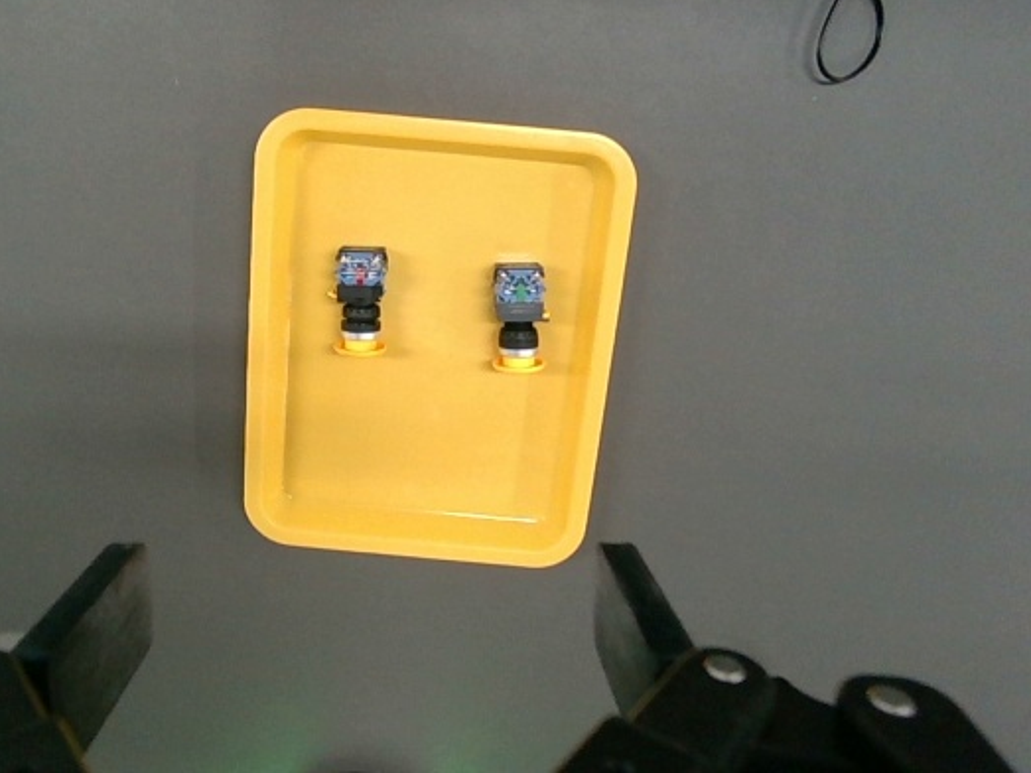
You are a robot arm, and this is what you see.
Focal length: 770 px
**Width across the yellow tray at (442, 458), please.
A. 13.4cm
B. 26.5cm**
B

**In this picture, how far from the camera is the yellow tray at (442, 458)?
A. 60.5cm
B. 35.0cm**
A

